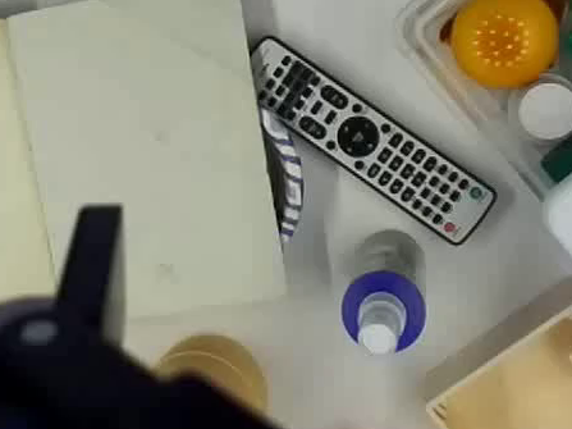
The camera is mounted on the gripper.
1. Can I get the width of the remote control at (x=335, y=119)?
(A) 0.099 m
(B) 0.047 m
(B)
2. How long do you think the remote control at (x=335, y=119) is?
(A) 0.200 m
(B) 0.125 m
(A)
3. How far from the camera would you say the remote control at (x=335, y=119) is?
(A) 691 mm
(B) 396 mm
(A)
